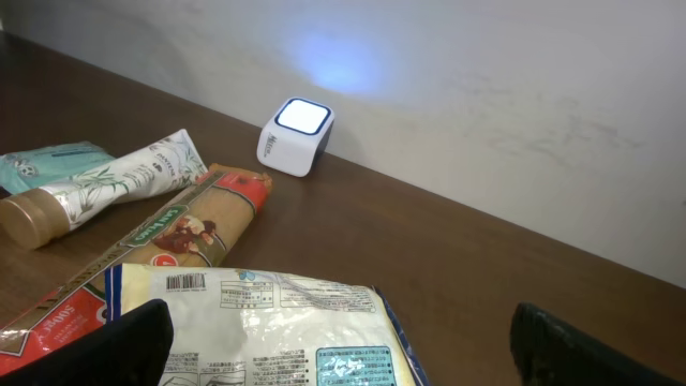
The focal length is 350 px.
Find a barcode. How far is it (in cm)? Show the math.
Position in the image: (191, 280)
Edge pixels: (166, 282), (203, 280)
Span in pixels = sqrt((203 - 166)**2 + (282 - 280)**2) = 37 px
True span ~ 2.5 cm
Depth = focal length * true span / span in pixels = 350 * 2.5 / 37 = 23.6 cm
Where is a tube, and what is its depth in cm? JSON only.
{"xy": [44, 212], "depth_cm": 29.4}
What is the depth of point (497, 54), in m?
0.513
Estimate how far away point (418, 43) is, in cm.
54.2
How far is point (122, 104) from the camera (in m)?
0.627
